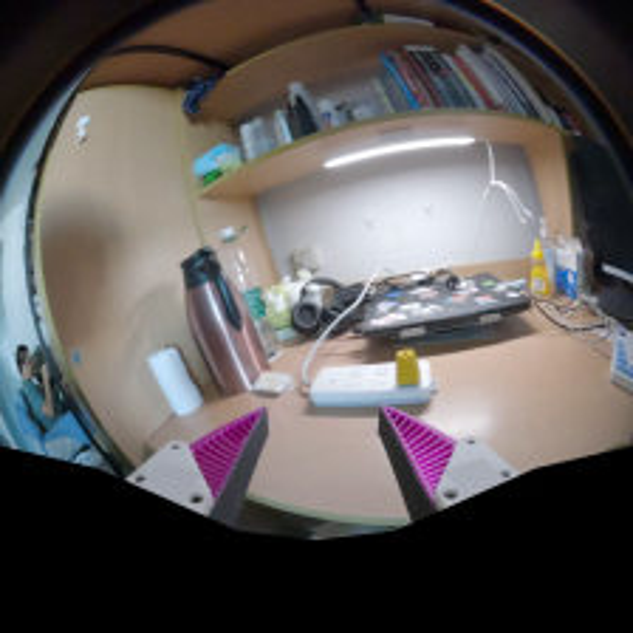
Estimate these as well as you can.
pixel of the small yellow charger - [408, 365]
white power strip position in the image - [360, 385]
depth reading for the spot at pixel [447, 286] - 49.5 cm.
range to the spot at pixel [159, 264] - 45.4 cm.
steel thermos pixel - [219, 323]
